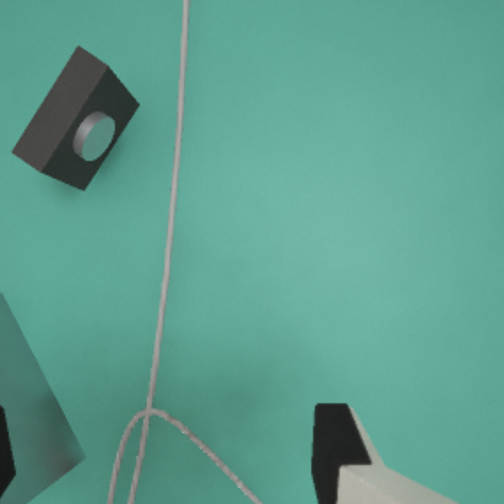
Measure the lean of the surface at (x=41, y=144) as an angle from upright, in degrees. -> Roughly 90°
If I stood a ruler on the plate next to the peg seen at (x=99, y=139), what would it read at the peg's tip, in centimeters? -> Roughly 0.6 cm
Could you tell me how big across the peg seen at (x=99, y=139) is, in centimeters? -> Roughly 2.9 cm
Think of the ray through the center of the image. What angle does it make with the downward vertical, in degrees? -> Roughly 4°
